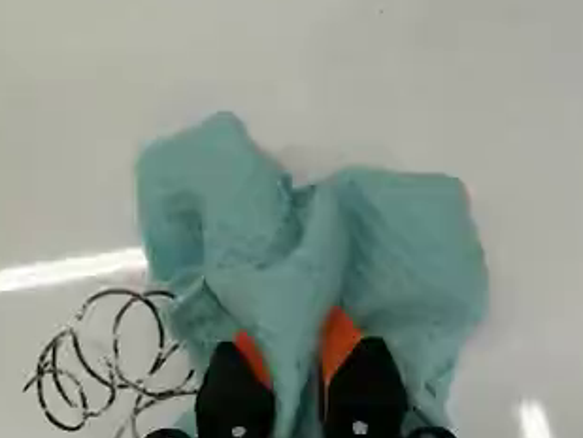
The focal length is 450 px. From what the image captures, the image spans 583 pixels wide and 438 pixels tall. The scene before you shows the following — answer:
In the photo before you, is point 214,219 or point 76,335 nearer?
point 214,219

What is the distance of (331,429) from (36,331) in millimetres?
167

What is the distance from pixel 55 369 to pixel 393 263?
0.170 metres

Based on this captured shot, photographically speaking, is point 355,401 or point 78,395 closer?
point 355,401

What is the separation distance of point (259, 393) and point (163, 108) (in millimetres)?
174

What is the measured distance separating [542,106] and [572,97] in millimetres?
18

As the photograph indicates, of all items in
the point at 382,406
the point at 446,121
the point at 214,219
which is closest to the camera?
the point at 382,406

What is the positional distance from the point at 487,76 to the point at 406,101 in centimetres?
4.7

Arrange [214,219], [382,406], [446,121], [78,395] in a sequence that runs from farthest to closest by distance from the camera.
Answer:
[446,121] > [78,395] > [214,219] > [382,406]

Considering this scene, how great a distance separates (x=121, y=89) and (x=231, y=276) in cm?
14.7

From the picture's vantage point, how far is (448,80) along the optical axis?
0.249 metres

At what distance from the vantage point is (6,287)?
0.225 m

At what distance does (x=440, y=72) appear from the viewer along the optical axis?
25.0 cm

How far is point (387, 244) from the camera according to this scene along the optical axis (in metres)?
0.174

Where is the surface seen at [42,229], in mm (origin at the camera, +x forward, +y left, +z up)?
(232, 127, -6)

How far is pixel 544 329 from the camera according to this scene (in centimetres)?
21.8

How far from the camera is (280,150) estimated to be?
0.240m

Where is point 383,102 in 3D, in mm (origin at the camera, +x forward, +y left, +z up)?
(246, -50, 62)

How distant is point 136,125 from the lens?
0.801 ft

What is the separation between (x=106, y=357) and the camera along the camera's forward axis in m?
0.217

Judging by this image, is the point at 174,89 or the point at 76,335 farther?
the point at 174,89

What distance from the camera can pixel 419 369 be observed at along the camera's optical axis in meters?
0.168

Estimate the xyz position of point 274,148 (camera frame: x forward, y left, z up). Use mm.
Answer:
(240, 9, 37)
